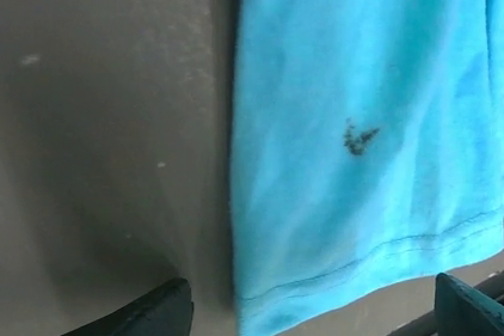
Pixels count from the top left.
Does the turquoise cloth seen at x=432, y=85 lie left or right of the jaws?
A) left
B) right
B
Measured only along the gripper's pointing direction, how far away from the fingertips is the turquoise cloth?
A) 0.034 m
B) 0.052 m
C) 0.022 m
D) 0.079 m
B
